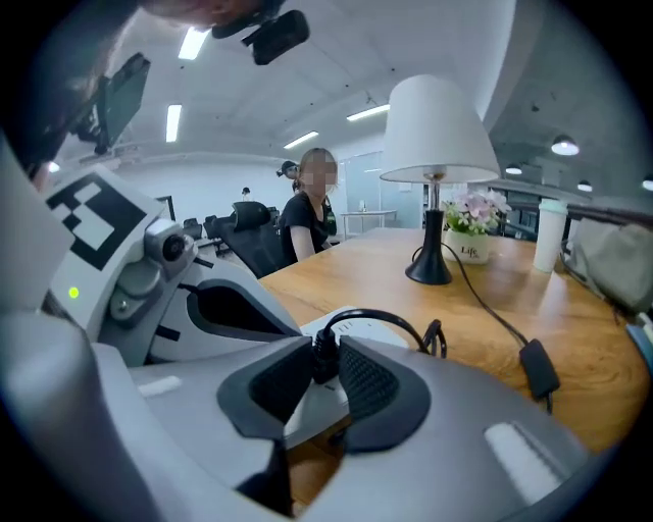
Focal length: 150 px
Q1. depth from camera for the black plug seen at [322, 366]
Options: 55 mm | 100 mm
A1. 100 mm

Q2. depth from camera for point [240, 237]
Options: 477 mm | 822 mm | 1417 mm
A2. 822 mm

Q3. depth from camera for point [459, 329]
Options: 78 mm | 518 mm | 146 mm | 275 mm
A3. 146 mm

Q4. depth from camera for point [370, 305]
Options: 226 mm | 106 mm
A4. 226 mm

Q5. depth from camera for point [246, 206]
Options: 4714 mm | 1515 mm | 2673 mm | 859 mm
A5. 859 mm

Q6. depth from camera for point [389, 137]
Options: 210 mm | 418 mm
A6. 210 mm

